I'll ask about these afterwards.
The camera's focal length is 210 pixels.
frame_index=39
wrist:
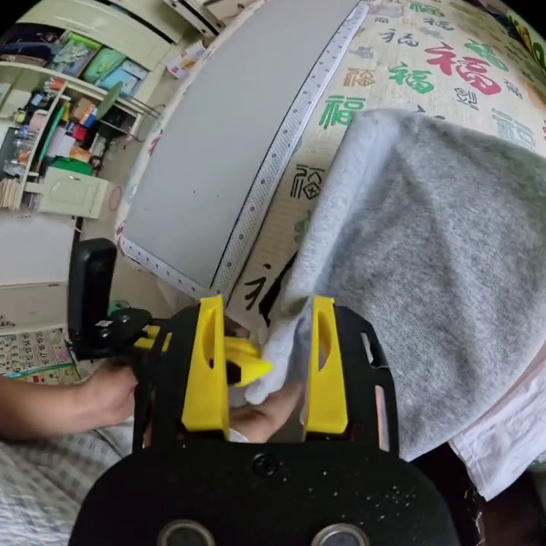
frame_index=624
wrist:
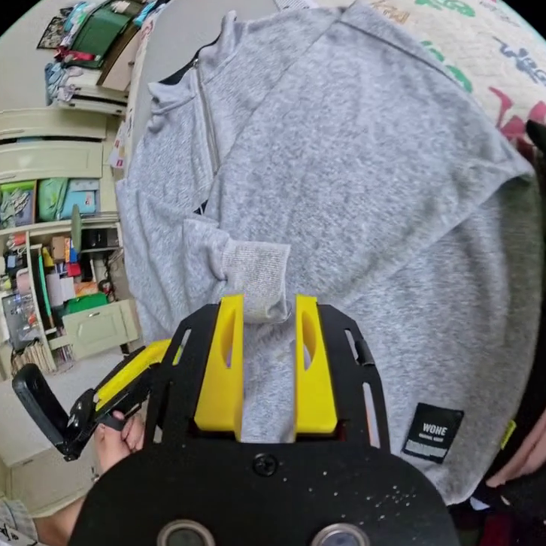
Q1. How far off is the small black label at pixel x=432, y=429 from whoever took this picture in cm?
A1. approximately 13.3 cm

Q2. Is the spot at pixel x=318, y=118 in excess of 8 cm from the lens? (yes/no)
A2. yes

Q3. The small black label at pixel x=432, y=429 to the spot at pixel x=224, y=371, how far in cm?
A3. approximately 21.8 cm

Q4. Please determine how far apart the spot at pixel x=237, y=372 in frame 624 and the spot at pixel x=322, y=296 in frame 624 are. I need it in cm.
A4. approximately 12.2 cm

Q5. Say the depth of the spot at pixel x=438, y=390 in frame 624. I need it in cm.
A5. approximately 13.3 cm

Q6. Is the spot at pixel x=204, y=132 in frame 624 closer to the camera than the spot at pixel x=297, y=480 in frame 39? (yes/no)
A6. no

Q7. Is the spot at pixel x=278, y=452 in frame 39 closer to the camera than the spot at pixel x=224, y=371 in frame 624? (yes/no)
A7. yes

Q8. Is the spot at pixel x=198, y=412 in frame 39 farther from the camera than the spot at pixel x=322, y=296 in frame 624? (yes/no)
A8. no

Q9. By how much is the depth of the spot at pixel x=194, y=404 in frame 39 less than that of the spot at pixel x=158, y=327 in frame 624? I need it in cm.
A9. 29.7 cm

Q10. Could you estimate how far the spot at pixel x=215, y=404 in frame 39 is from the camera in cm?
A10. approximately 5.9 cm

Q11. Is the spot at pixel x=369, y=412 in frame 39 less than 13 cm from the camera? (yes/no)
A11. yes

